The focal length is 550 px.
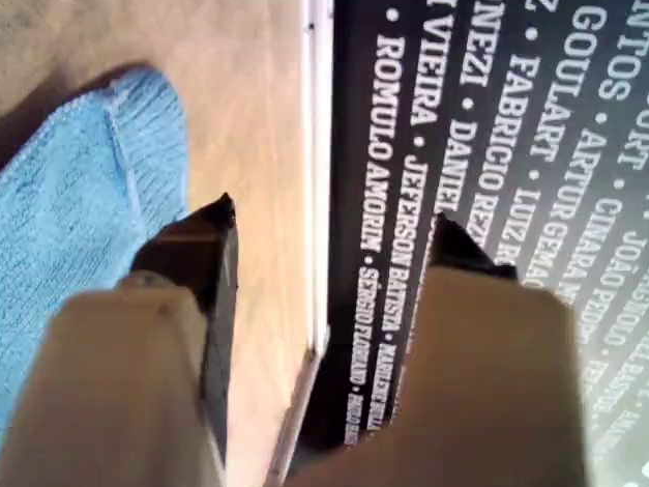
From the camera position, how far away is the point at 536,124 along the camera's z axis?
57.7cm

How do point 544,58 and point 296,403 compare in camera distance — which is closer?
point 544,58

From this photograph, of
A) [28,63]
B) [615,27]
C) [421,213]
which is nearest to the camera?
[28,63]

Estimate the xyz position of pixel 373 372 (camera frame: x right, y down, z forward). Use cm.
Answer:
(8.8, 23.3, 98.5)

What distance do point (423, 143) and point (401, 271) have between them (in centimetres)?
22.0

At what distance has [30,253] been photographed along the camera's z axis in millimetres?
174

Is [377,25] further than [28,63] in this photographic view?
Yes

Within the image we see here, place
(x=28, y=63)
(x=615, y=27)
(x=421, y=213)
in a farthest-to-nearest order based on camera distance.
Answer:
(x=421, y=213) > (x=615, y=27) > (x=28, y=63)

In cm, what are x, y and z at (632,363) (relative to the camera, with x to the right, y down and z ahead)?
(45.3, 17.6, 80.7)

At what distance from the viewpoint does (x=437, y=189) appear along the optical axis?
0.662 meters

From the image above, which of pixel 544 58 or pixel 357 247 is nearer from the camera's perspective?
pixel 544 58

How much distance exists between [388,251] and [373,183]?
0.118 metres

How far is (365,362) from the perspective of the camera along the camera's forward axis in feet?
3.162

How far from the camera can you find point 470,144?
60.9cm

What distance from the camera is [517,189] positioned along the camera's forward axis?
63.7cm

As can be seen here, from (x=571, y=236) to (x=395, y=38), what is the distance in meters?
0.326

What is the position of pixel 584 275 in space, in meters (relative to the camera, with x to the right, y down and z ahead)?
(0.334, 0.041, 0.708)

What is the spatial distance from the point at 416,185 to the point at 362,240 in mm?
123

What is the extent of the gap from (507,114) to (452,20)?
0.384ft

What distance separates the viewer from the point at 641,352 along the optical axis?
788 millimetres

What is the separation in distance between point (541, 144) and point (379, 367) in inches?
20.34

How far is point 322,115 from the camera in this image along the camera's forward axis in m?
0.558

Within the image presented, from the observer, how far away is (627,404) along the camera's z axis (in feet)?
2.890
